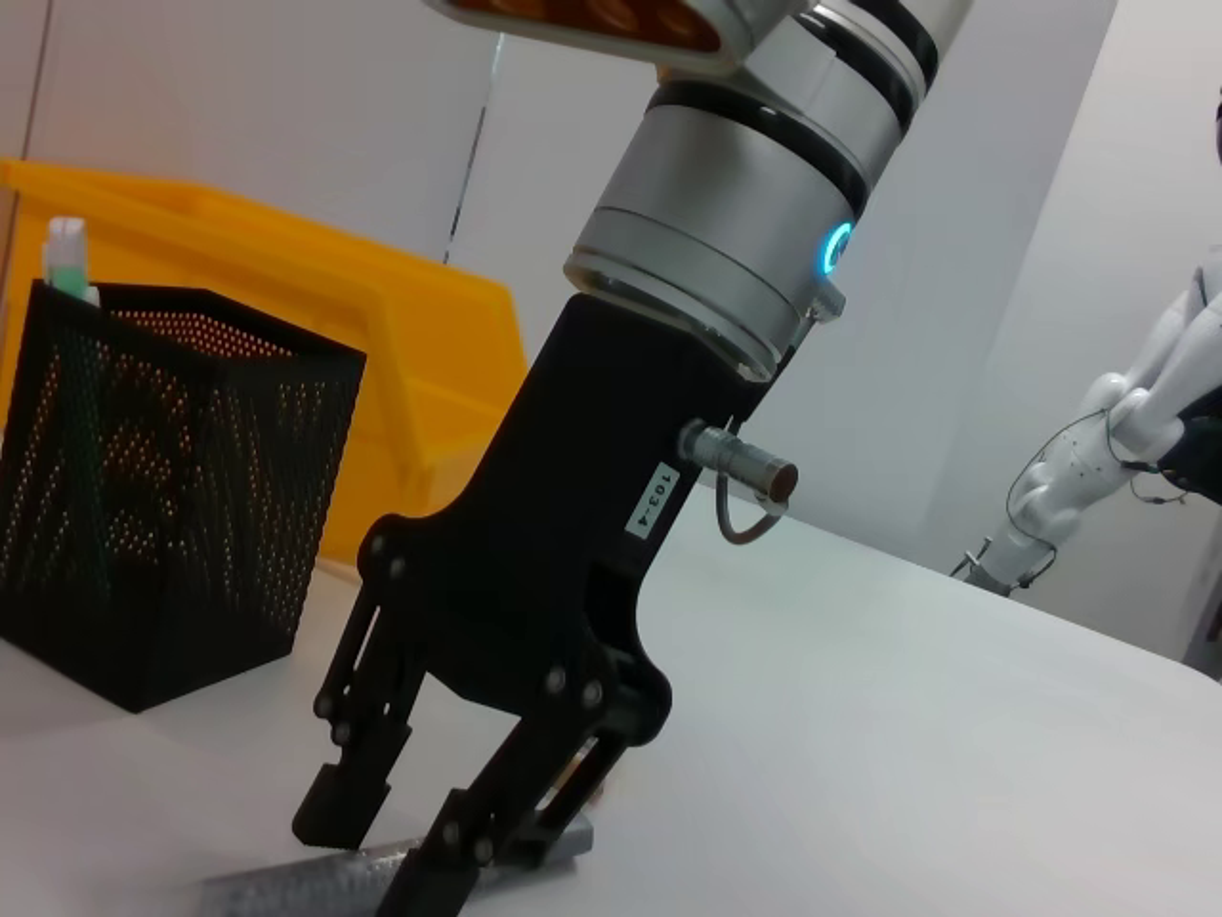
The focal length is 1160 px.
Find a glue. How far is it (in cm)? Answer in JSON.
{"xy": [67, 258], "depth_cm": 33.8}
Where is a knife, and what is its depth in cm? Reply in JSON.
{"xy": [289, 889], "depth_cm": 26.7}
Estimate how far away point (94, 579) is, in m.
0.342
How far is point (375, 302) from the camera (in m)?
0.452
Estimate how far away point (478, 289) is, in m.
0.583
